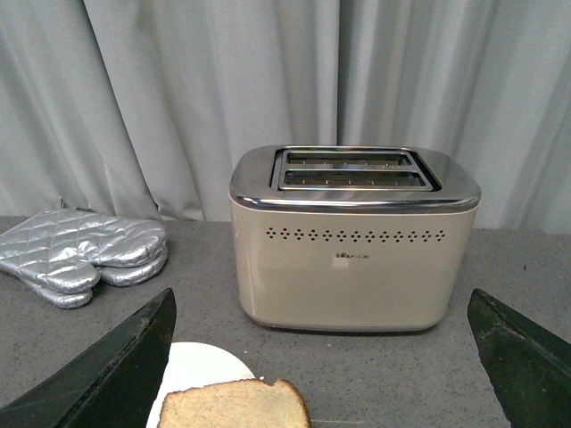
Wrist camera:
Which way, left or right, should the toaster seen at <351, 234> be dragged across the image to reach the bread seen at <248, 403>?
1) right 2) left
2
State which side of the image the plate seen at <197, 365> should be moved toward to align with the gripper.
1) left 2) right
2
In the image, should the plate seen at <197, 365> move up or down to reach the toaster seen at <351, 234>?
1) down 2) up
2
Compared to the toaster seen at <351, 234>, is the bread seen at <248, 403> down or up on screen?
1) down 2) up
1
